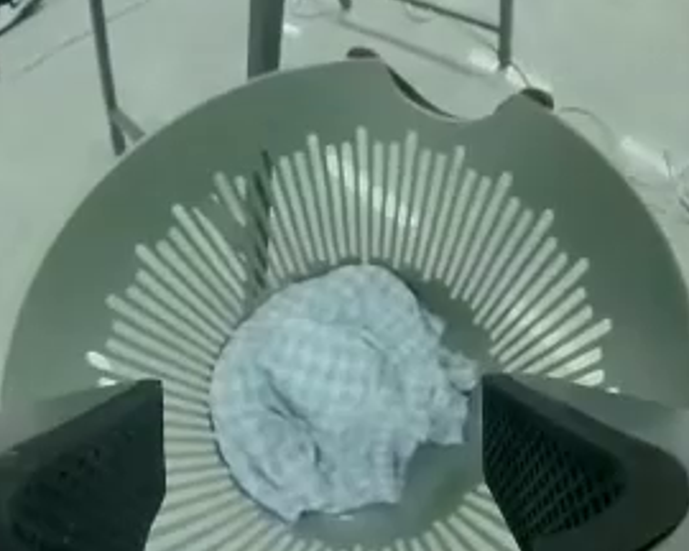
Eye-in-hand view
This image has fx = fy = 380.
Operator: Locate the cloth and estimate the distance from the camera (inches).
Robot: [335, 386], 14.9 in
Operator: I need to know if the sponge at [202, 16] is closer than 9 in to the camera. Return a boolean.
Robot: no sponge in this image
